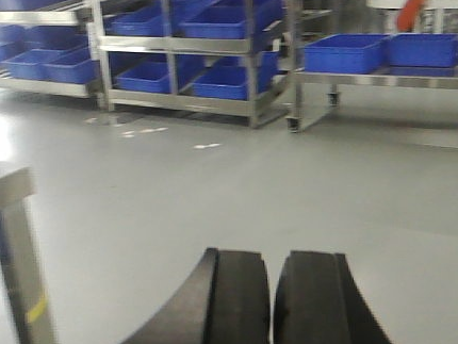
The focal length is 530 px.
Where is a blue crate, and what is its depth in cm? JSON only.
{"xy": [357, 53], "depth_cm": 305.2}
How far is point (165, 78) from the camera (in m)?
3.72
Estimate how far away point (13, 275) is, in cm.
82.0
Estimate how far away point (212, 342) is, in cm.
8.5
